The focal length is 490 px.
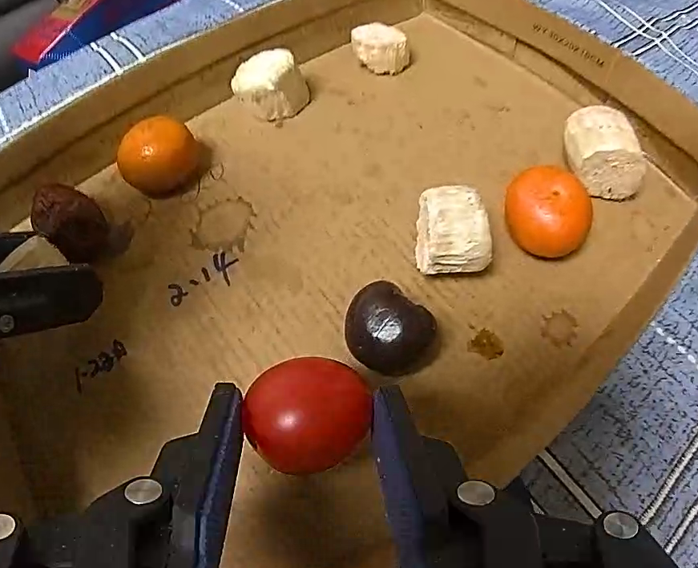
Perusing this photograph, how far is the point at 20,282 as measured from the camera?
11.4 cm

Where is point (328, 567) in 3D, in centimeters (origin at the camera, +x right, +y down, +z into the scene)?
(-0.4, 8.0, 12.2)

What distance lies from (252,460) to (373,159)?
0.415 feet

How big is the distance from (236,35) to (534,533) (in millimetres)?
229

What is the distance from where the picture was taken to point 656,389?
0.149 metres

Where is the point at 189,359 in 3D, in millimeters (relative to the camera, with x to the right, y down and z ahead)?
(-52, 25, 154)

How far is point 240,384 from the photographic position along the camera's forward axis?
150 mm

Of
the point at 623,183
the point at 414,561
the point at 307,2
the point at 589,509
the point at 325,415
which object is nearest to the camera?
the point at 414,561

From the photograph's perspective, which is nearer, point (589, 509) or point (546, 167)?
point (589, 509)

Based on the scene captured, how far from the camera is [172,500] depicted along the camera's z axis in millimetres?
75

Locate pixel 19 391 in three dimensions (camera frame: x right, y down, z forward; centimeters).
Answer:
(-11.9, 4.1, 14.8)

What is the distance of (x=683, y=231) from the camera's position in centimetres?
17.9

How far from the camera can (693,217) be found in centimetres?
18.1

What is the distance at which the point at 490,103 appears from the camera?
218mm

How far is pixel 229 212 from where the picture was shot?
0.609 feet

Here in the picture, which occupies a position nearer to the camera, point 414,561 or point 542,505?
point 414,561

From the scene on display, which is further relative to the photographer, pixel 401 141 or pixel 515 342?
pixel 401 141

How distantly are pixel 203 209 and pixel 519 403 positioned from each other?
136mm

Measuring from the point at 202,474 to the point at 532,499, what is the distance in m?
0.102

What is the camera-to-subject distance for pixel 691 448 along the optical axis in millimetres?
135

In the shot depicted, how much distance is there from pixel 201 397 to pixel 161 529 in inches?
3.13

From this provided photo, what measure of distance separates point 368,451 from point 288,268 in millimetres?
69

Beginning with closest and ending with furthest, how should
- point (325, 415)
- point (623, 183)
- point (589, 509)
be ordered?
point (325, 415) → point (589, 509) → point (623, 183)
